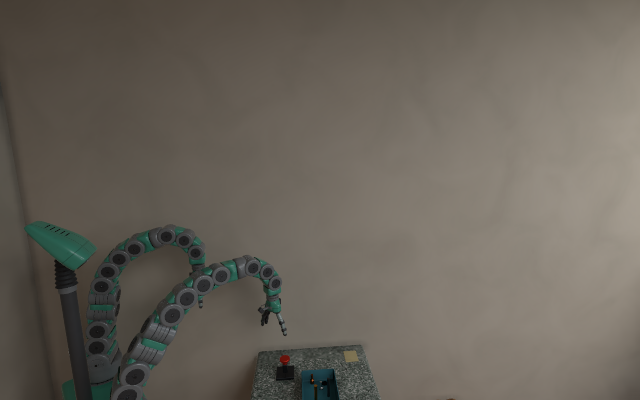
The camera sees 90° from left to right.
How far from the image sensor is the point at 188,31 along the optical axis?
4.928ft

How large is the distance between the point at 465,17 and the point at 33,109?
2.136 m

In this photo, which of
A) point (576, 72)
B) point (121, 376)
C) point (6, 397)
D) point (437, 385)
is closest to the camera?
point (121, 376)

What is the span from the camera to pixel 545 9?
1618 millimetres

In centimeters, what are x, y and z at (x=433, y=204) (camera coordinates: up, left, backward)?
(-2.4, -61.8, -173.3)

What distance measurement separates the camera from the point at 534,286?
1.862m

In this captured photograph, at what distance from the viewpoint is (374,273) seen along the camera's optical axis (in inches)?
69.64

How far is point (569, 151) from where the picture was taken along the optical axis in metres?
1.748

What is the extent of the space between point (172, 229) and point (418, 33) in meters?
1.509

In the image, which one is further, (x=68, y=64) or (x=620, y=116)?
(x=620, y=116)

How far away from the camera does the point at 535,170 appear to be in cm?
175.0

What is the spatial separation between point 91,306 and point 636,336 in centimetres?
305.2

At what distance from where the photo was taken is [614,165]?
1.782m

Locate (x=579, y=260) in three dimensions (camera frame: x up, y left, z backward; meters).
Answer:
(-0.353, -1.514, -1.859)

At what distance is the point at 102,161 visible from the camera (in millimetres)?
1562

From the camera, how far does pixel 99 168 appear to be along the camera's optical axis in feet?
5.139

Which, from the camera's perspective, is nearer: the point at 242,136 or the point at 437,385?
the point at 242,136

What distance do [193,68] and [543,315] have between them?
2.374 meters

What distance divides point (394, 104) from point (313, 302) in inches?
45.10

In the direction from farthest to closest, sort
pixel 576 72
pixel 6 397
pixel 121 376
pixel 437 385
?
pixel 437 385
pixel 576 72
pixel 6 397
pixel 121 376

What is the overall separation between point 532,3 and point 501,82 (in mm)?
404

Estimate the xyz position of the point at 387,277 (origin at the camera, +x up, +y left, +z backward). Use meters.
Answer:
(-0.433, -0.377, -1.779)
